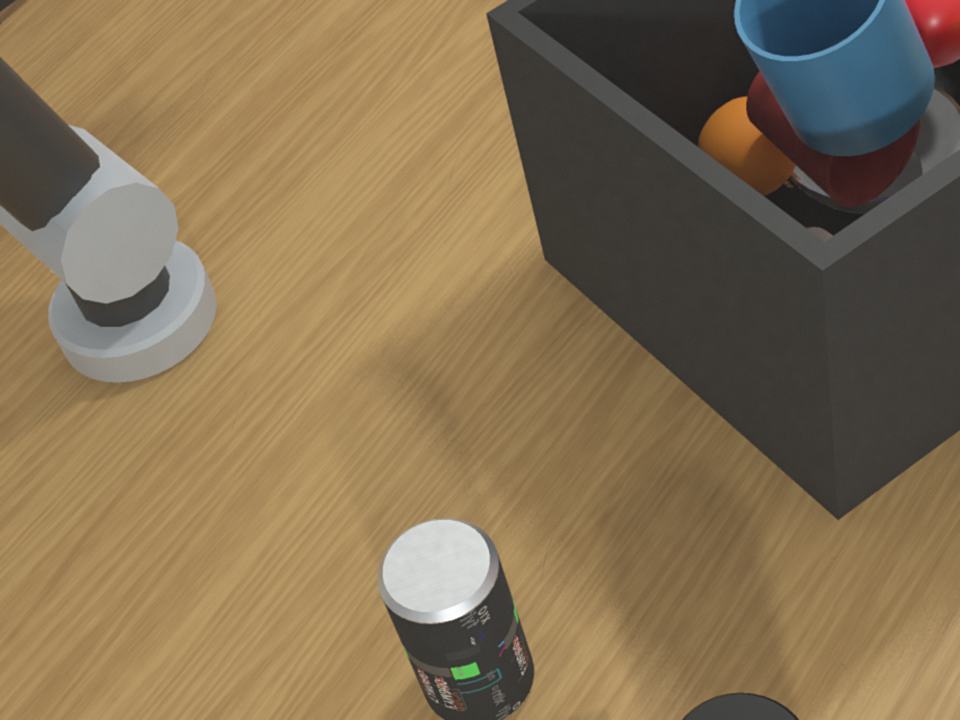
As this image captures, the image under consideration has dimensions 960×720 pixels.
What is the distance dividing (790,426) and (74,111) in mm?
707

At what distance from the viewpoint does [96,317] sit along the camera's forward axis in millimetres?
1196

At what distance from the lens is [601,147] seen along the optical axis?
3.325 ft

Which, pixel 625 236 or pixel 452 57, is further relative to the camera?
pixel 452 57

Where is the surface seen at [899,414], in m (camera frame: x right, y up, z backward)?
(0.242, -0.031, -0.996)

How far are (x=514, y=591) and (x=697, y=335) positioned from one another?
0.627 ft

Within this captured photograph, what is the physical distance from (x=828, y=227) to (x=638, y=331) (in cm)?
15.7

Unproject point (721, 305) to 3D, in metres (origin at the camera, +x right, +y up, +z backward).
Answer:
(0.139, 0.031, -0.995)

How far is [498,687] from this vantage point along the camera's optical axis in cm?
95.5

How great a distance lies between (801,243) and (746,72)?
353mm

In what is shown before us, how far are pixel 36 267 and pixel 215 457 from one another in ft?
0.859

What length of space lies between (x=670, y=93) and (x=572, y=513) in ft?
0.989

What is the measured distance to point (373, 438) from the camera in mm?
1137

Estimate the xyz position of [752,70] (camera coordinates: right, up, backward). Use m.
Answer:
(0.190, 0.202, -1.203)

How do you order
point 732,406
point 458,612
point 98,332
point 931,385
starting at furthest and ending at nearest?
point 98,332, point 732,406, point 931,385, point 458,612

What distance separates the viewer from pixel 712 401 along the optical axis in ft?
3.582

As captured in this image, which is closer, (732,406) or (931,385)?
(931,385)

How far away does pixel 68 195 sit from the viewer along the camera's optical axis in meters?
1.105

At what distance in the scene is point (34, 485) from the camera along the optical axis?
1.168 m

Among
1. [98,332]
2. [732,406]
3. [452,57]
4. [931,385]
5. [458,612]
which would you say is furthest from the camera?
[452,57]

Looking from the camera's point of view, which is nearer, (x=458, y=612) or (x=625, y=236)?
(x=458, y=612)

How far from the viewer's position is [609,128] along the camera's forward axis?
98.8 centimetres

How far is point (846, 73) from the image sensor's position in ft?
3.077
